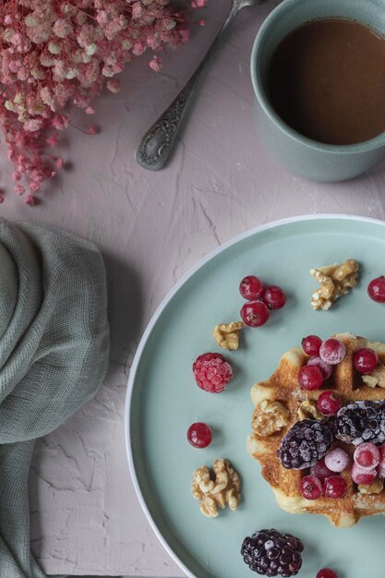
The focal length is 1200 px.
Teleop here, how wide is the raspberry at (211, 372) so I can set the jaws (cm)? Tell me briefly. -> About 1.7 cm across.
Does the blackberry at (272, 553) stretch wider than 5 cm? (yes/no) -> No
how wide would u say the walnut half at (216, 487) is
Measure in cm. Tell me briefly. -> Something like 2.0 cm.
